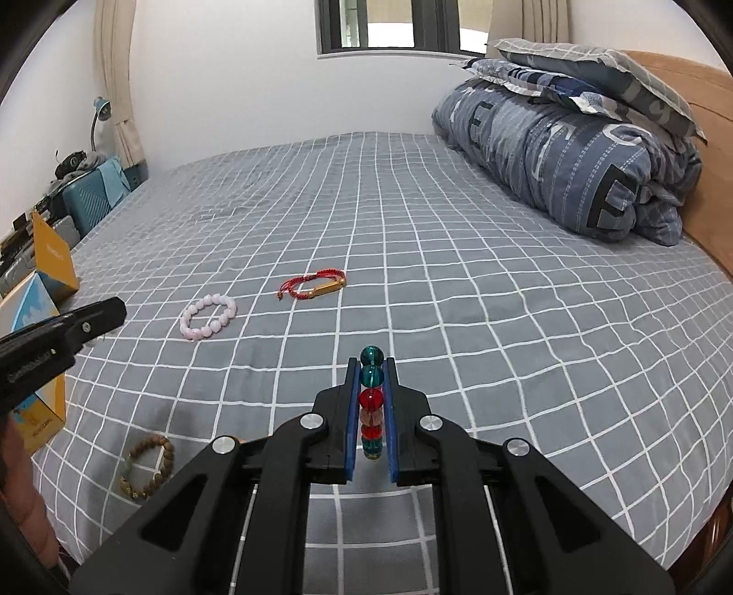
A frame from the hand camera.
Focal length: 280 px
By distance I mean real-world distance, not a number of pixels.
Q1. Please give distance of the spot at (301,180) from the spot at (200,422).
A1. That's roughly 72.5 cm.

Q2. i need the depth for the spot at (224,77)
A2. Depth: 79.3 cm.

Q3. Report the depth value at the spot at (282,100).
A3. Maybe 90.8 cm.

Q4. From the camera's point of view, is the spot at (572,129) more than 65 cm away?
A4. nope

